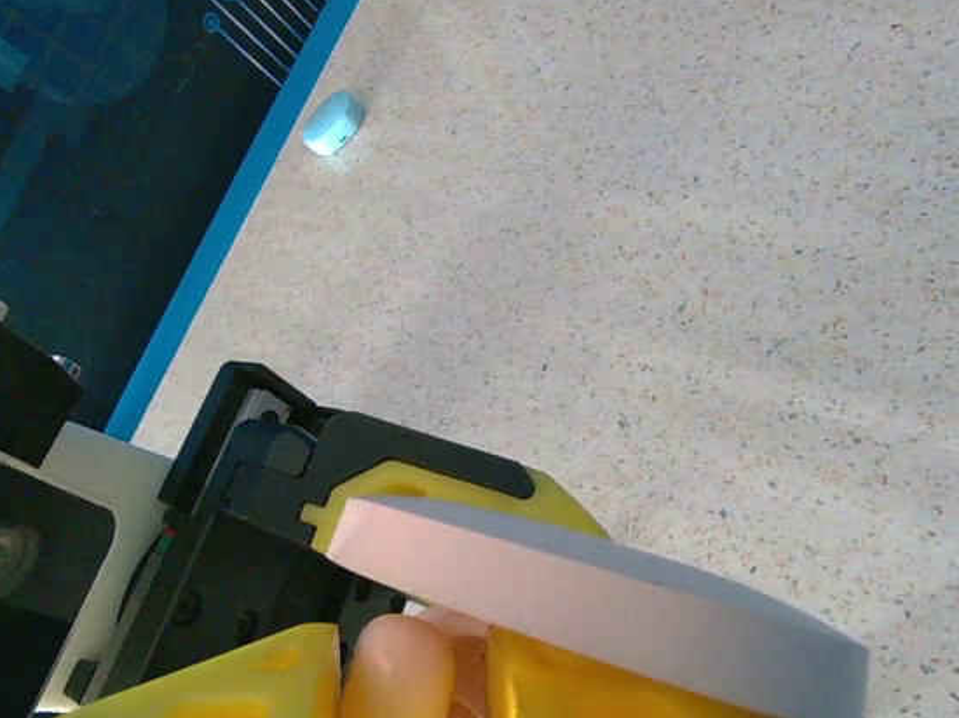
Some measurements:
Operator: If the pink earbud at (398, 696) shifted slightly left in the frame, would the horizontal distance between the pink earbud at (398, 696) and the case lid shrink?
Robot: no
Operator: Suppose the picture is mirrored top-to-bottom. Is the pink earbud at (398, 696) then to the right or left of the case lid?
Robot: left
